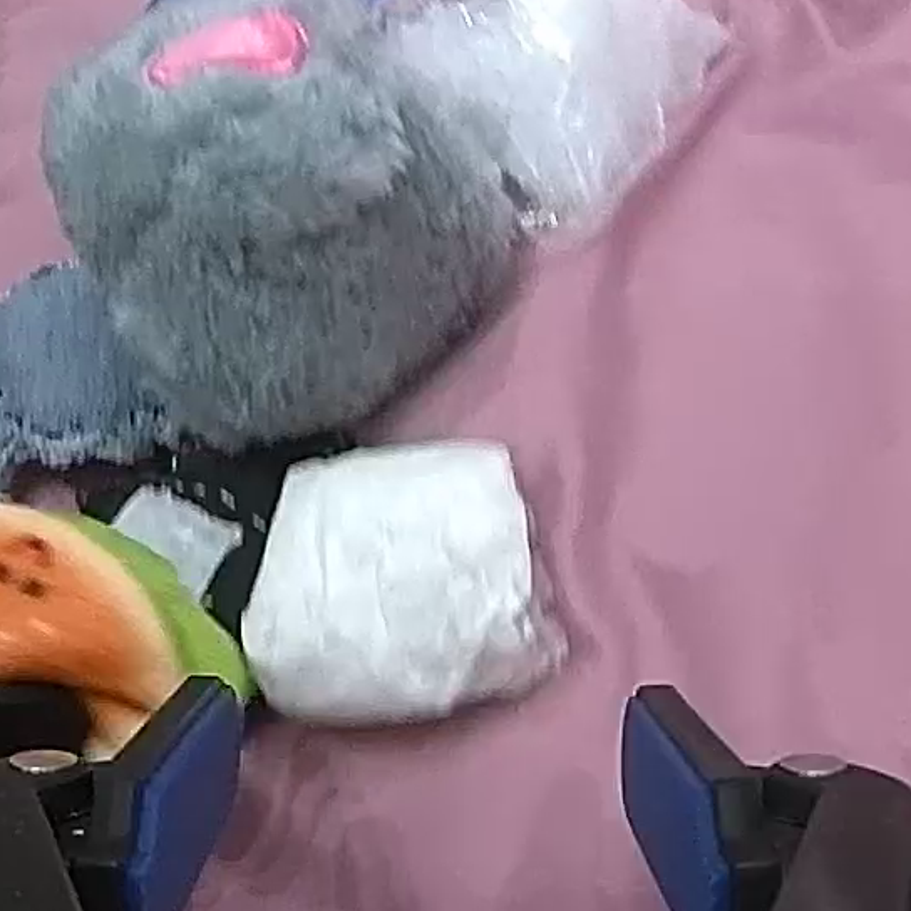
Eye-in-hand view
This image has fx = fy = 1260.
If the camera had to face the grey fluffy toy squarely, which way would it rotate, left or right?

left

If every pixel's x were replaced by width minus x, which side would the grey fluffy toy land on, right or left?

right

